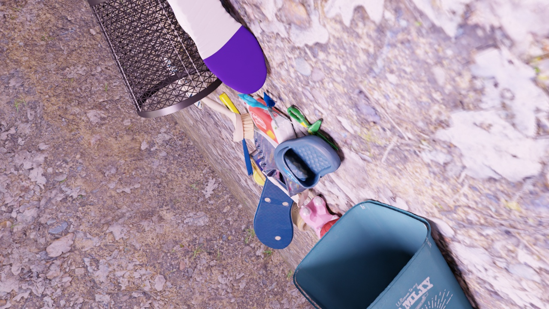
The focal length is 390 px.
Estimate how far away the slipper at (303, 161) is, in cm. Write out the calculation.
Opposite edges: (280, 173), (333, 148)
Actual size across the view: about 10.8 cm
Apparent size = sqrt((333 - 280)^2 + (173 - 148)^2) = 59 px
Depth = focal length * actual size / apparent size = 390 * 10.8 / 59 = 71.4 cm
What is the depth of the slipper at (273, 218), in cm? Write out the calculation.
Opposite edges: (283, 191), (266, 245)
Actual size across the view: about 15.7 cm
Apparent size = sqrt((283 - 266)^2 + (245 - 191)^2) = 57 px
Depth = focal length * actual size / apparent size = 390 * 15.7 / 57 = 107.4 cm
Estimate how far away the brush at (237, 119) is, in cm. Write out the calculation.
Opposite edges: (207, 89), (252, 140)
Actual size across the view: about 16.0 cm
Apparent size = sqrt((252 - 207)^2 + (140 - 89)^2) = 68 px
Depth = focal length * actual size / apparent size = 390 * 16.0 / 68 = 91.8 cm
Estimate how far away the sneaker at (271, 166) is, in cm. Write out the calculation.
Opposite edges: (253, 126), (305, 195)
Actual size across the view: about 19.6 cm
Apparent size = sqrt((305 - 253)^2 + (195 - 126)^2) = 86 px
Depth = focal length * actual size / apparent size = 390 * 19.6 / 86 = 88.9 cm
